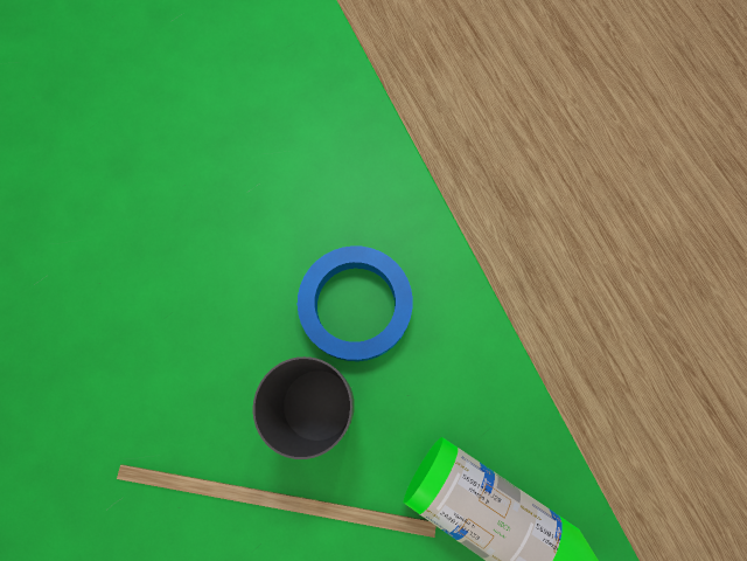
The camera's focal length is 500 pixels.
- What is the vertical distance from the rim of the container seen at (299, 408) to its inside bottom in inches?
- Approximately 3.9 inches.
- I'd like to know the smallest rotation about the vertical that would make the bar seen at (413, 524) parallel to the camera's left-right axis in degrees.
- Approximately 10 deg.
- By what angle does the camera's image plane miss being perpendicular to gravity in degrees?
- Approximately 13 deg.
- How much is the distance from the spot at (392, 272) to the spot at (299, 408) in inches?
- Approximately 6.1 inches.
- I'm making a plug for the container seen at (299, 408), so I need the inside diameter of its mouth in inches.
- Approximately 2.8 inches.
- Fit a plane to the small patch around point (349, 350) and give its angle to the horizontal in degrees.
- Approximately 0 deg.
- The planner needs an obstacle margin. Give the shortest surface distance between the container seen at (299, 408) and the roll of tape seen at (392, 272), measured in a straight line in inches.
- Approximately 0.5 inches.
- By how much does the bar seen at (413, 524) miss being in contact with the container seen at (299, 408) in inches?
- Approximately 1.9 inches.
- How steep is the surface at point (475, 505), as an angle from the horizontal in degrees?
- Approximately 3 deg.
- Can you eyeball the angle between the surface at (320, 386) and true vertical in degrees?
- Approximately 90 deg.
